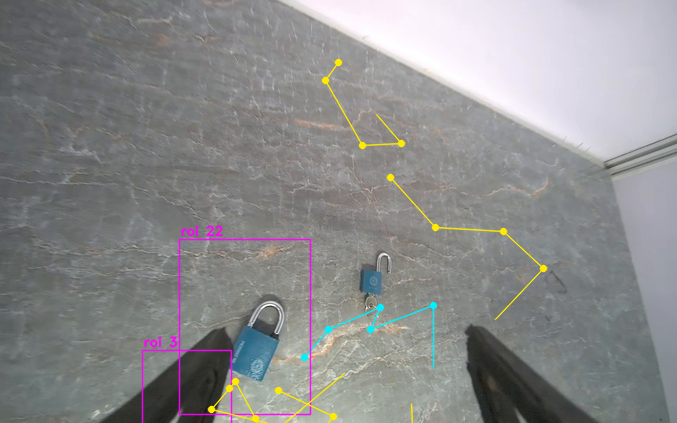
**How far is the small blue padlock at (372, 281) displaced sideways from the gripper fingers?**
Probably 38 mm right.

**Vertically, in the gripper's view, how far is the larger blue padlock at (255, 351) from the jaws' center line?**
Offset is 124 mm down.

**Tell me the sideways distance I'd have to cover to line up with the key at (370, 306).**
That's 35 mm right.

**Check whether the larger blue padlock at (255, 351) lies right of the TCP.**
no

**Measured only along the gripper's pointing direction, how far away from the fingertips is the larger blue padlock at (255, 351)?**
82 mm along the approach axis.

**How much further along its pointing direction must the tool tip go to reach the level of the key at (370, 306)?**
That'd be 140 mm.

